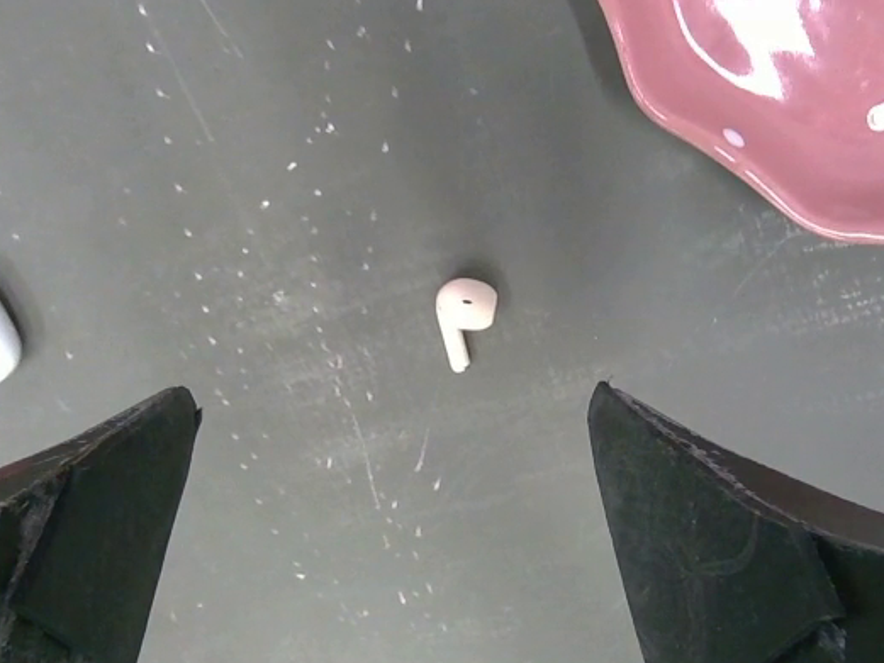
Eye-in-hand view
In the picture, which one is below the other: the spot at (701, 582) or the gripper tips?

The spot at (701, 582)

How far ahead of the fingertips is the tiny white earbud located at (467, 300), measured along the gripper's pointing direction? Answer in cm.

4.6 centimetres

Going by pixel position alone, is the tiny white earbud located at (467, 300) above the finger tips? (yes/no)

Yes

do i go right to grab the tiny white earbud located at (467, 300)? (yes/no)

Yes

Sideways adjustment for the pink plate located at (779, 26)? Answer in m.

0.091 metres right

